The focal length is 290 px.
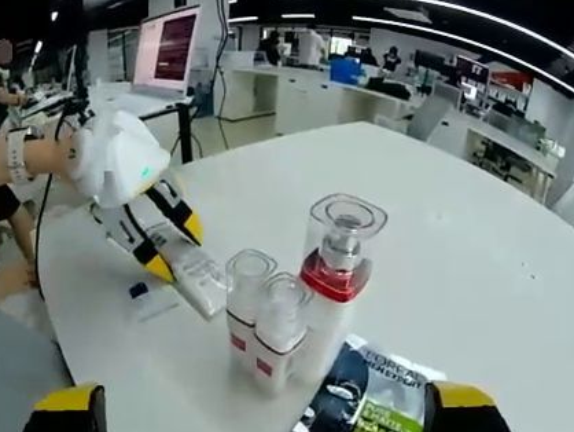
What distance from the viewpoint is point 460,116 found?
2.326m

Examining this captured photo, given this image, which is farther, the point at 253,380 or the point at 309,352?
the point at 253,380

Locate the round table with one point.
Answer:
(517,273)

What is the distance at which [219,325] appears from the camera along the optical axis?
275 mm

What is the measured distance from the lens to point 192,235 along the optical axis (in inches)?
13.07

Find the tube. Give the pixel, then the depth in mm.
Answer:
(192,275), 306 mm

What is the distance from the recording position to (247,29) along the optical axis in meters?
4.451

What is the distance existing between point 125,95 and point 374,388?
909 mm

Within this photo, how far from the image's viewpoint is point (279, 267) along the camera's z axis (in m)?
0.358

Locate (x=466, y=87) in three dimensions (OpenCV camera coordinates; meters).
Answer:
(2.840, -2.142, 3.659)

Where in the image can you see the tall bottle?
[335,273]

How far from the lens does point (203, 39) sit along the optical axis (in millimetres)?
3431

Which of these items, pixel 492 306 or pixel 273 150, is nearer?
pixel 492 306

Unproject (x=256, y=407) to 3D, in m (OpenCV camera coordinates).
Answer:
(-0.024, 0.159, 0.203)

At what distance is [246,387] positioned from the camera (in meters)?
0.219

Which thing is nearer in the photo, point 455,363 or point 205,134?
point 455,363

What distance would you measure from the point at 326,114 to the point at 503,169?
91.78 inches

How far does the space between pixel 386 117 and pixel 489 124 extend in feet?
4.346

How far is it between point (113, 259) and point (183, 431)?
25.5cm

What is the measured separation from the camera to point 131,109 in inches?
22.51
